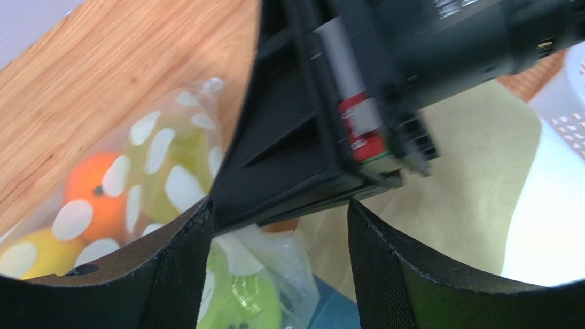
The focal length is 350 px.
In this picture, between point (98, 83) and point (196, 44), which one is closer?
point (98, 83)

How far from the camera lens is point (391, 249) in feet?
0.316

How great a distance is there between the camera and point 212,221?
0.145 metres

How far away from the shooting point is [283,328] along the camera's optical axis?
0.201 meters

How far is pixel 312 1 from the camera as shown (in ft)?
0.377

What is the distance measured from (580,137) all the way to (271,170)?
1.084 ft

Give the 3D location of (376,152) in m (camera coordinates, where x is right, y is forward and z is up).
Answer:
(0.023, 0.096, 0.003)

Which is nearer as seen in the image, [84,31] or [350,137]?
[350,137]

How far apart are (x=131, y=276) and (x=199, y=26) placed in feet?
1.129

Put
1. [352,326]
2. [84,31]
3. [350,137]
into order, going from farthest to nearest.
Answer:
[84,31], [352,326], [350,137]

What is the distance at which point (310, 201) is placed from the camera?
12.6 cm

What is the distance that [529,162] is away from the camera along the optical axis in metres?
0.219

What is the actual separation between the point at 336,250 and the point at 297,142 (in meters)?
0.127

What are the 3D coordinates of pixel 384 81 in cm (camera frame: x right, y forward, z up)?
(2.5, 9.5, 2.2)

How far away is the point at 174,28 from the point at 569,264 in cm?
37.6

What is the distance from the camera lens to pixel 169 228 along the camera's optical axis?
109 millimetres

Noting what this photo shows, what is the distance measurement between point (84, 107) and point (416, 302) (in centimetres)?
34.6

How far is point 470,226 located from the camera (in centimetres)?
19.8

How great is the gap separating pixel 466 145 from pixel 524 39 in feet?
0.425

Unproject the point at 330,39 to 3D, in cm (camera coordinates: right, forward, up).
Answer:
(1.2, 10.8, 3.9)

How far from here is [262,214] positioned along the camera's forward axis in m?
0.134

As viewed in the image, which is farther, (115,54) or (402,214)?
(115,54)

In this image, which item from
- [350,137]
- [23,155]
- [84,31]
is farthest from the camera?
[84,31]
